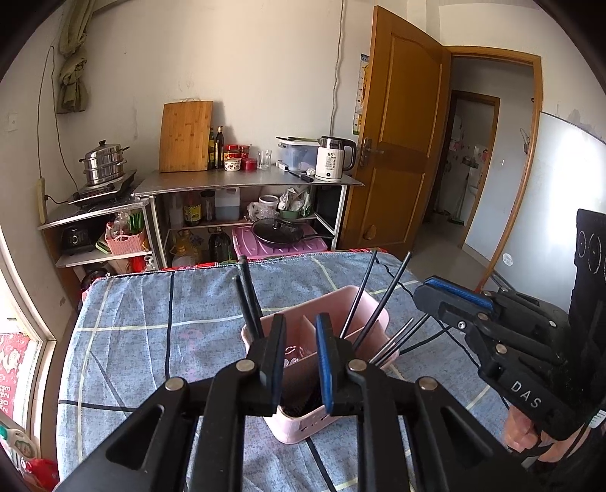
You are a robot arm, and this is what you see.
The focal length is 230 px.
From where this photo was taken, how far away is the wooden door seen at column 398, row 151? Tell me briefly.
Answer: The camera is 132.2 cm from the wooden door seen at column 398, row 151.
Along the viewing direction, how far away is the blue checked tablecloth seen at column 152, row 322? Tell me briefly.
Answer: I'd say 33.9 cm.
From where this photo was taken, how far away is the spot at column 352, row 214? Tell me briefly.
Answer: About 147.5 cm from the camera.
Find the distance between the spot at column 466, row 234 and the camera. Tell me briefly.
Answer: The spot at column 466, row 234 sits about 236.1 cm away.
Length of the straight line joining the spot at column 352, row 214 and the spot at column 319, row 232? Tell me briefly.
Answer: Somewhere around 24.2 cm.
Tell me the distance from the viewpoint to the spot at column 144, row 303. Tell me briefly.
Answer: Estimated at 36.8 cm.
